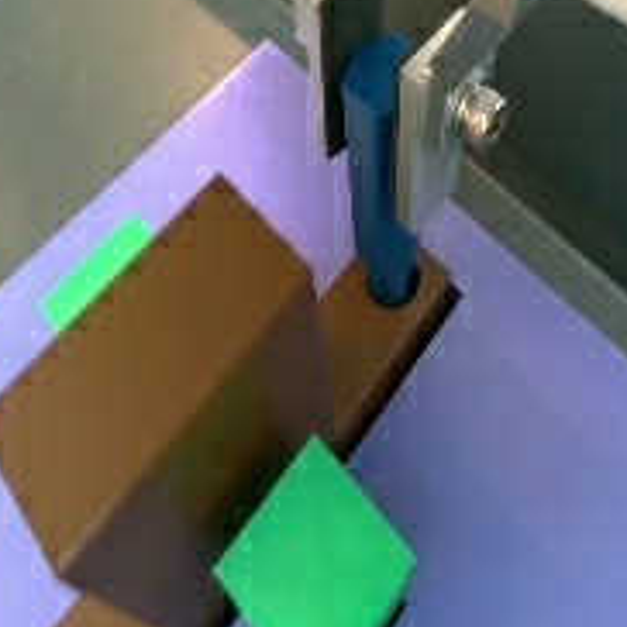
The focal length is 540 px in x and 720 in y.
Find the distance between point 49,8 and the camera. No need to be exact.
35 cm.

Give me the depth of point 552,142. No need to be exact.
25 cm.

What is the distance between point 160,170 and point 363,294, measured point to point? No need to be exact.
10 cm.

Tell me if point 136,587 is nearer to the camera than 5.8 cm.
No.

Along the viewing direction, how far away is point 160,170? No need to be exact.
22 cm.

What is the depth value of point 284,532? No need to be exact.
11 cm.

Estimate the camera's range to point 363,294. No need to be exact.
19 cm.

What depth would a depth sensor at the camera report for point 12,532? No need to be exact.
17 cm.

